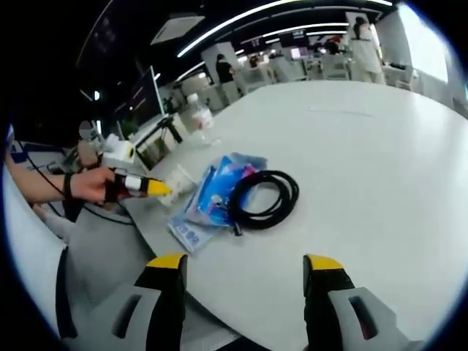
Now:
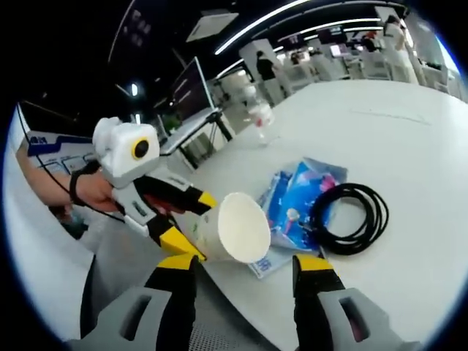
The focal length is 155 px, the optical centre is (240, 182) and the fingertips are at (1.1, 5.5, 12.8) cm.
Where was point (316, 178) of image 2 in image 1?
[238, 168]
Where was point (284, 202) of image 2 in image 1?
[209, 190]
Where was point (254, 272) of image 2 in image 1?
[185, 246]
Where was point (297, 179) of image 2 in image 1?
[222, 170]
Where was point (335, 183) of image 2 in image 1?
[254, 171]
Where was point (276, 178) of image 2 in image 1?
[208, 171]
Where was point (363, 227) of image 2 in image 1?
[276, 206]
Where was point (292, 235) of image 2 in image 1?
[214, 215]
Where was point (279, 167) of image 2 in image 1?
[210, 162]
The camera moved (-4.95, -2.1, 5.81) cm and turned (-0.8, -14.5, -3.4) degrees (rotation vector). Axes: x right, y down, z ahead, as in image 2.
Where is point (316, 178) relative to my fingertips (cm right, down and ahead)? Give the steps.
Same point in image 1: (238, 168)
Lens distortion: too large to triangulate
Depth ≈ 22.8 cm
Right of the camera ≈ 12.1 cm
Down from the camera ≈ -0.7 cm
Offset = (right, down, depth) − fingertips = (12.1, -0.7, 22.8) − (1.1, 5.5, 12.8) = (11.0, -6.2, 10.0) cm
Between the fingers? no
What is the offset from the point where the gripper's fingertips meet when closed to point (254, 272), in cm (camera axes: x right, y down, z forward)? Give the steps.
Same point in image 1: (185, 246)
Lens distortion: too large to triangulate
Depth ≈ 17.4 cm
Right of the camera ≈ 1.7 cm
Down from the camera ≈ 11.5 cm
Offset = (right, down, depth) − fingertips = (1.7, 11.5, 17.4) − (1.1, 5.5, 12.8) = (0.6, 6.0, 4.6) cm
Between the fingers? no
